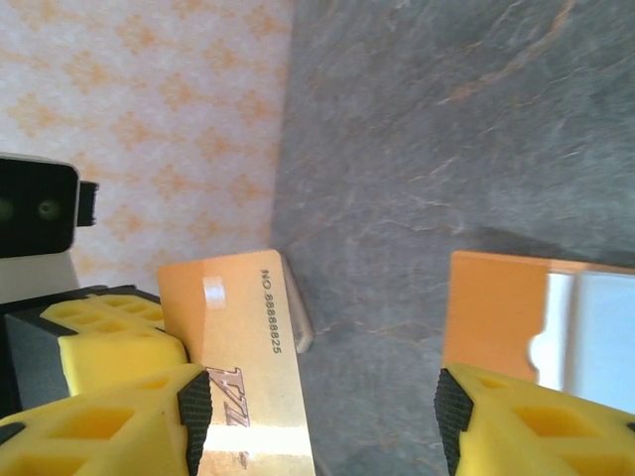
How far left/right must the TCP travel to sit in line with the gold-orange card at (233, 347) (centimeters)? 2.8 cm to the left to line up with the gold-orange card at (233, 347).
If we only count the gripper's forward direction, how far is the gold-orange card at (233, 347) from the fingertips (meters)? Something like 0.027 m.
